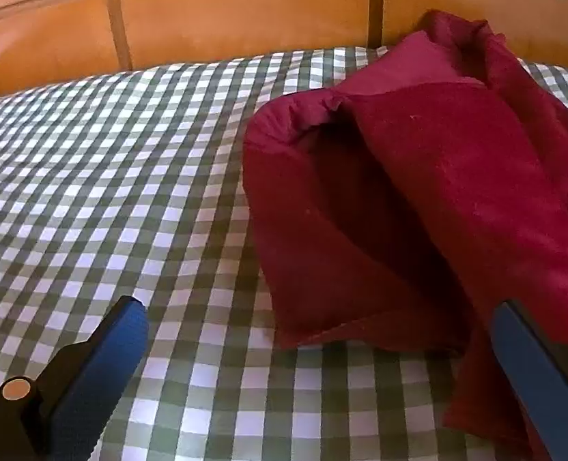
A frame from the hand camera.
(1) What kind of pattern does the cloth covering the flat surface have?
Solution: A checked pattern
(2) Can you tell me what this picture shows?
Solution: A rumpled dark red piece of fabric lies on a green-and-white checked cloth, with dark gripper fingers at the lower corners and an orange-brown panel along the top.
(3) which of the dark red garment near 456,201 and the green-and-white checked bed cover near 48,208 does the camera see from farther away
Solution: the green-and-white checked bed cover
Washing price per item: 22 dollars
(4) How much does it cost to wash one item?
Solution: It costs 22 dollars to wash one item.
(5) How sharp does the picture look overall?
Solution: Slightly soft, but clear enough
